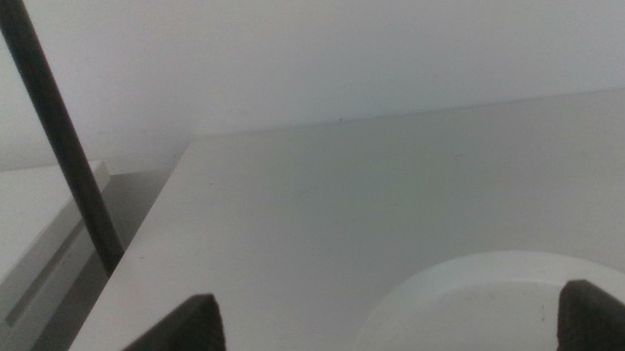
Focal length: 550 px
With respect to the gripper tips, the lateral displacement of the dark pole at pixel 56,125 is 23.6 centimeters to the left.
Moving straight along its axis, the tool tip reaches the level of the white bowl at pixel 523,320 after 17.7 centimeters.
The dark pole at pixel 56,125 lies at roughly 40.1 centimeters from the camera.
